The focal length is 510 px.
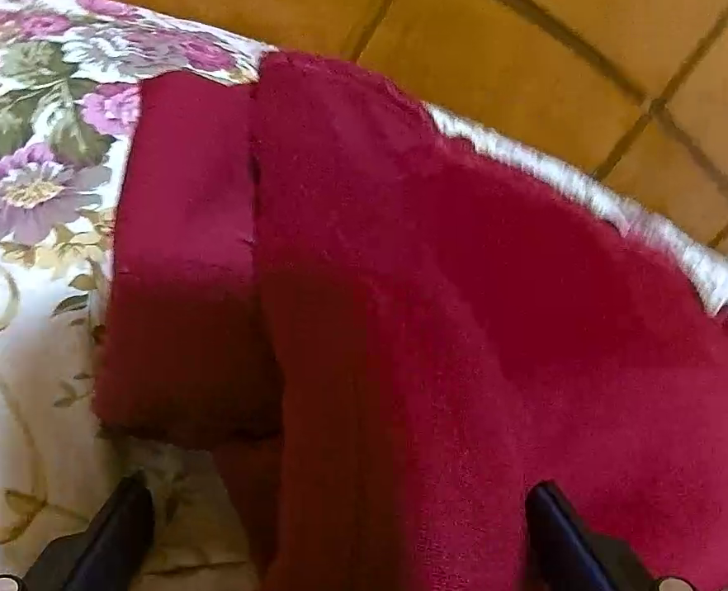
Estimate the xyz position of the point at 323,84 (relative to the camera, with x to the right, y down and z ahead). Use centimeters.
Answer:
(-1.8, -9.8, 22.1)

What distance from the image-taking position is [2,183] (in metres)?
0.158

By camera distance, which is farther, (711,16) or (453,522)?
(711,16)

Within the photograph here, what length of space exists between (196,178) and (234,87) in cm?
7.6

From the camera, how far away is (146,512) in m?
0.099

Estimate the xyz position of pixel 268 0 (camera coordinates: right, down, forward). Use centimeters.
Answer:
(-8.5, -28.1, 41.7)

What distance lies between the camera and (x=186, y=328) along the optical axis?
128 mm

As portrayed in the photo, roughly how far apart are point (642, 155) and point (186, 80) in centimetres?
66.7

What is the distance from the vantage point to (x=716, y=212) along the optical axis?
78.1 centimetres

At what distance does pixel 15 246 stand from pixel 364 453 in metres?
0.137

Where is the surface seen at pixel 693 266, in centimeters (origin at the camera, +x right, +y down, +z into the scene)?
(51.1, -5.9, 66.9)

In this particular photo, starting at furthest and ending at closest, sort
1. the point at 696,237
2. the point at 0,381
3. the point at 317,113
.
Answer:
1. the point at 696,237
2. the point at 317,113
3. the point at 0,381

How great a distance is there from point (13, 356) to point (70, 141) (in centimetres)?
11.7

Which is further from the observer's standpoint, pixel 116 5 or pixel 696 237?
pixel 696 237

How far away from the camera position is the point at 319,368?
0.365ft

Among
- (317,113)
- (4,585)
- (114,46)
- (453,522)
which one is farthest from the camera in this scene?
(114,46)

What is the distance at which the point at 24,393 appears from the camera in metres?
0.113

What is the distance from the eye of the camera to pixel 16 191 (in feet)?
0.523

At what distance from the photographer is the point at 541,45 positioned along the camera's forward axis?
1.651 feet

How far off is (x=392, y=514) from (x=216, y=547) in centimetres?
5.4

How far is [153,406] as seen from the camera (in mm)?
117

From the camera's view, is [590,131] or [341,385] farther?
[590,131]

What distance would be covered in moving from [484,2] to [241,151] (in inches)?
15.73
